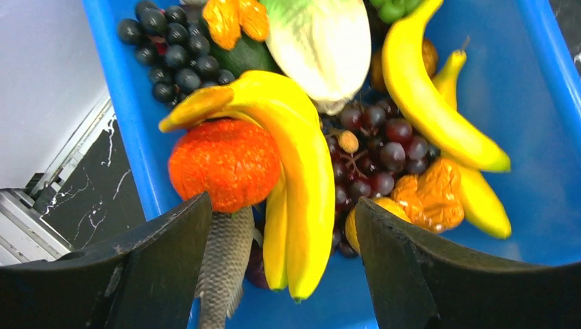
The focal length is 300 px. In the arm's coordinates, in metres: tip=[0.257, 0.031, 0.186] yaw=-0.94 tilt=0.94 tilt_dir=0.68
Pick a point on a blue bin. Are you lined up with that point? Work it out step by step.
Blue bin: pixel (519, 88)
Where the gripper would land, going straight down: (290, 198)
Error right in the picture ~ 0.172 m
Error up in the picture ~ 0.083 m
Picture right, in the arm's axes = (cos(yaw), sin(yaw)) = (cos(-0.94), sin(-0.94)) = (0.590, -0.808)
Picture up, in the arm's axes = (-sin(yaw), cos(yaw)) = (0.808, 0.590)
Move = error right * picture right + error up * picture up = 0.172 * (0.590, -0.808) + 0.083 * (0.808, 0.590) = (0.169, -0.090) m
New position = tip + move = (0.257, 0.031) + (0.169, -0.090) = (0.426, -0.059) m
Distance to move = sqrt(0.169**2 + (-0.090)**2) = 0.191 m
Lined up (within 0.02 m)? 0.191 >= 0.02, so no
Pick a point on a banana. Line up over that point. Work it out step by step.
Banana: pixel (440, 123)
Where the gripper would land, going straight down: (290, 198)
Error right in the picture ~ 0.123 m
Error up in the picture ~ 0.061 m
Picture right, in the arm's axes = (cos(yaw), sin(yaw)) = (cos(-0.94), sin(-0.94)) = (0.590, -0.808)
Picture up, in the arm's axes = (-sin(yaw), cos(yaw)) = (0.808, 0.590)
Move = error right * picture right + error up * picture up = 0.123 * (0.590, -0.808) + 0.061 * (0.808, 0.590) = (0.122, -0.063) m
New position = tip + move = (0.257, 0.031) + (0.122, -0.063) = (0.379, -0.032) m
Distance to move = sqrt(0.122**2 + (-0.063)**2) = 0.137 m
Already lined up (within 0.02 m)? 0.137 >= 0.02, so no
